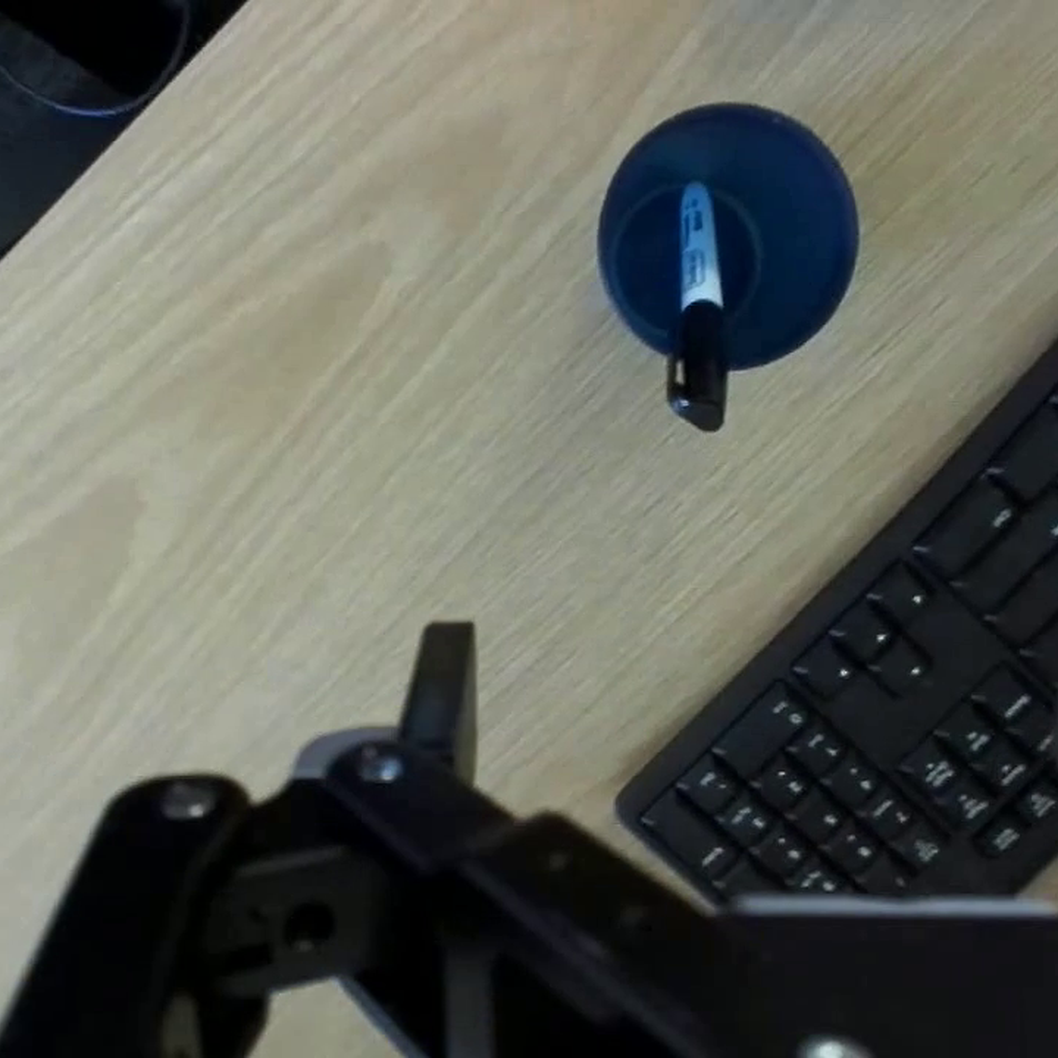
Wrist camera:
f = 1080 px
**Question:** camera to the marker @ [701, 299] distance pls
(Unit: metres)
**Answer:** Approximately 0.30 m

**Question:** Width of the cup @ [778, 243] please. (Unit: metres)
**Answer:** Approximately 0.08 m

